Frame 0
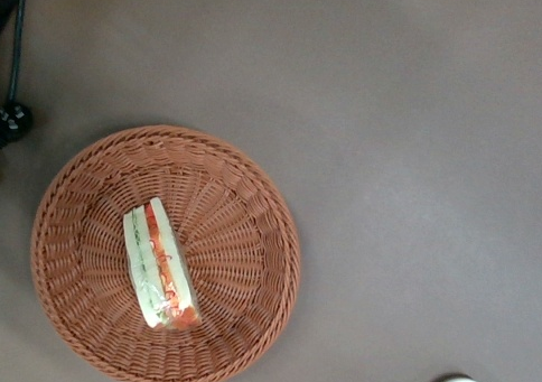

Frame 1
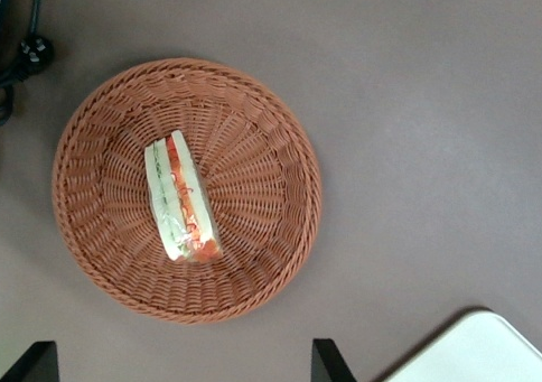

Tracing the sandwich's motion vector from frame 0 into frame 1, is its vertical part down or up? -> Up.
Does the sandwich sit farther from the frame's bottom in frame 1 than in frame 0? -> Yes.
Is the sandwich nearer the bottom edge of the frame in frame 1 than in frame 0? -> No.
